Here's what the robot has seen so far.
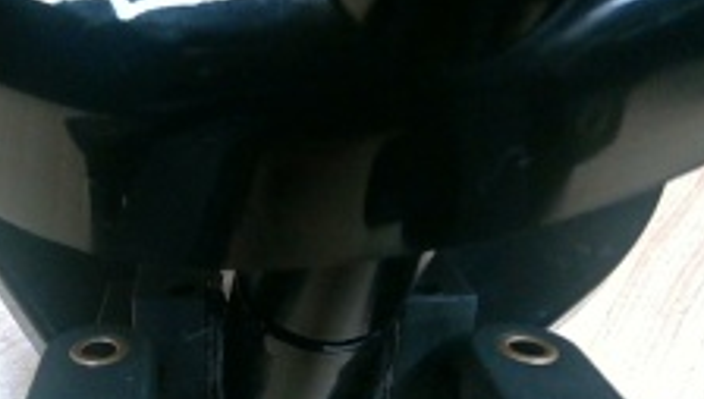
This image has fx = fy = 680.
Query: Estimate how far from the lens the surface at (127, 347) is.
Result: 7.3 cm
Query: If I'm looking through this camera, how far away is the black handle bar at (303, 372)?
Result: 8.2 cm
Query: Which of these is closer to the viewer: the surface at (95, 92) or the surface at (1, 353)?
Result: the surface at (95, 92)
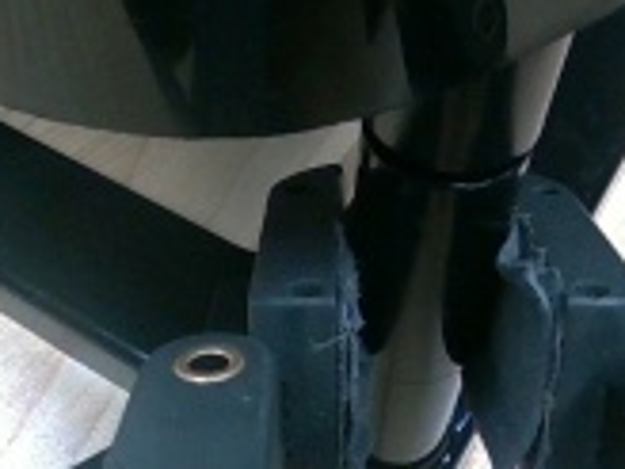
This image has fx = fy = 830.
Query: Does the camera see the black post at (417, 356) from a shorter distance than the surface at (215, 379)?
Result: nope
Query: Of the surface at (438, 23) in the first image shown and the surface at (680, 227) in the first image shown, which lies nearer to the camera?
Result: the surface at (438, 23) in the first image shown
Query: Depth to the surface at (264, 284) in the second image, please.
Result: 8.3 cm
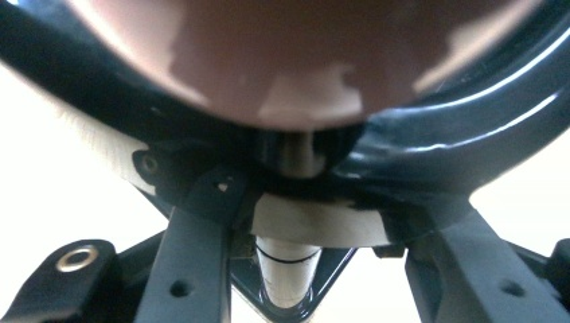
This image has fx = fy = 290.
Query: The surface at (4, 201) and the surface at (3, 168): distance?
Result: 2.4 cm
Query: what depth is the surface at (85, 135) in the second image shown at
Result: 18.1 cm
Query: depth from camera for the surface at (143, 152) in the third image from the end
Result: 5.0 cm
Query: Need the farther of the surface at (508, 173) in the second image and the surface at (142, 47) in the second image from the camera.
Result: the surface at (508, 173) in the second image
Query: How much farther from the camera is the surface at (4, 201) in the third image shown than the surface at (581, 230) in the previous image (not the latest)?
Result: 6.9 cm
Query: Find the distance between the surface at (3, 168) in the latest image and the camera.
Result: 17.0 cm
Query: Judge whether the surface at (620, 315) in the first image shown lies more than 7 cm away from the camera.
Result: yep
